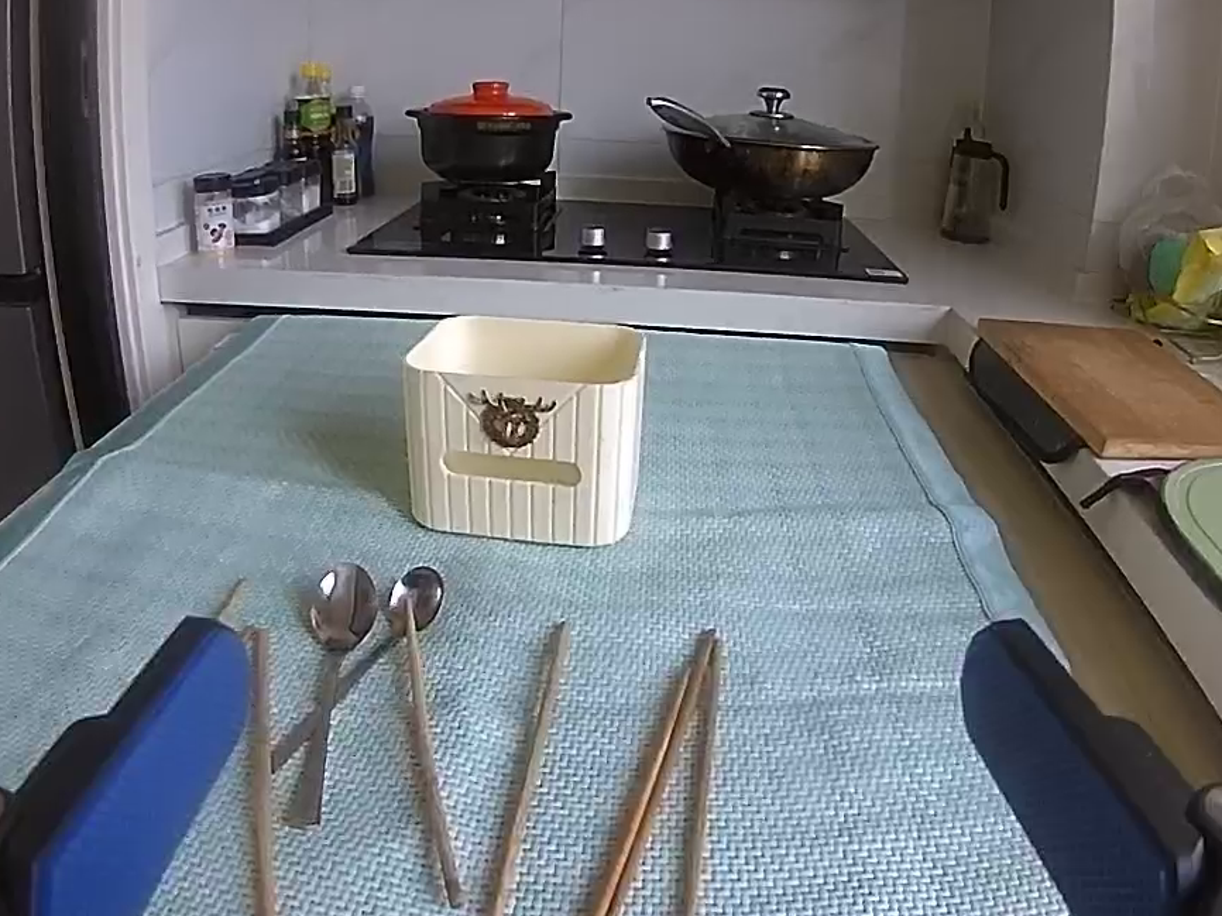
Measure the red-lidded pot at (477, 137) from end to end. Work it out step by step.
Actual size ≈ 20.4 cm
Endpoints: (419, 131), (556, 131)
Apparent size = 556 - 419 = 137 px
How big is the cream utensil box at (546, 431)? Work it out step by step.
Actual size ≈ 16.0 cm
Endpoints: (406, 423), (638, 437)
Apparent size = √((638 - 406)² + (437 - 423)²) = 232 px
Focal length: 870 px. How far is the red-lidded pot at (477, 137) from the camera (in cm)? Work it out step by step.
Depth = focal length × actual size / apparent size = 870 × 20.4 / 137 = 129.5 cm
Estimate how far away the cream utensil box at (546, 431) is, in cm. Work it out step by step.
Depth = focal length × actual size / apparent size = 870 × 16.0 / 232 = 60.0 cm
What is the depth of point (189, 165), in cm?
112.4
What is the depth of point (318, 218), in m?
1.339
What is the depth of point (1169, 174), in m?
0.971
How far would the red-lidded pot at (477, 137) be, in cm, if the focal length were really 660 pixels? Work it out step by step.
Depth = focal length × actual size / apparent size = 660 × 20.4 / 137 = 98.3 cm
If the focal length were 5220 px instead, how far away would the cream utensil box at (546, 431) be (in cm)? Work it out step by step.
Depth = focal length × actual size / apparent size = 5220 × 16.0 / 232 = 360.0 cm
